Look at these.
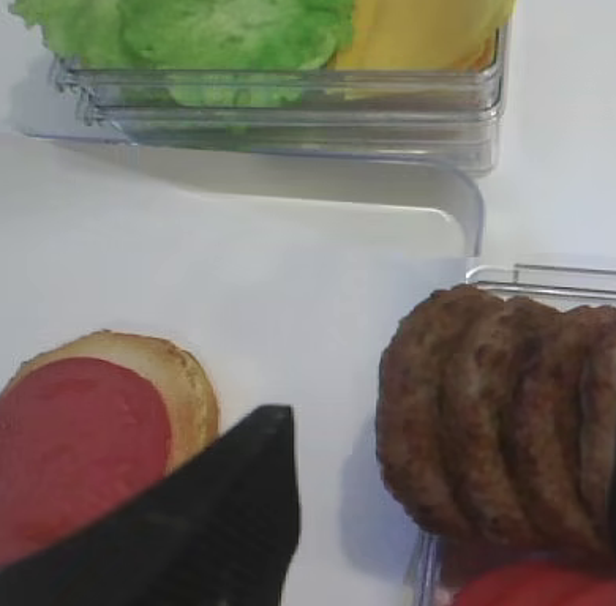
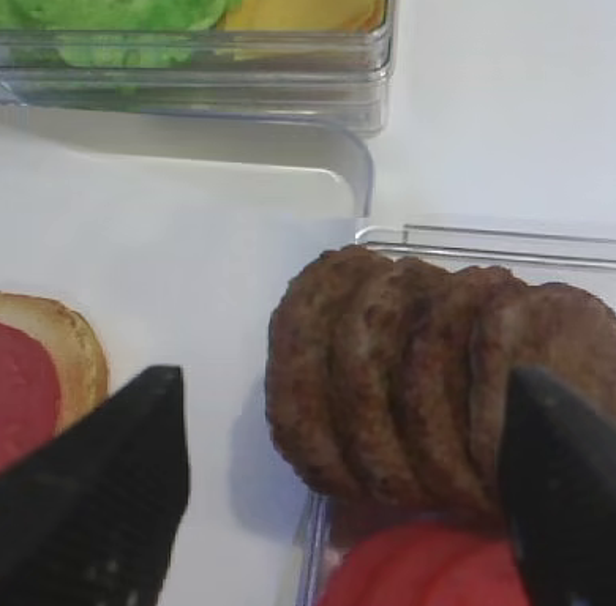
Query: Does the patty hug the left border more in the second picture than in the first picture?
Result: yes
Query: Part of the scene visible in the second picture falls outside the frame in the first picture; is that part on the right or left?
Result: right
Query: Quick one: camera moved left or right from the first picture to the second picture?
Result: right
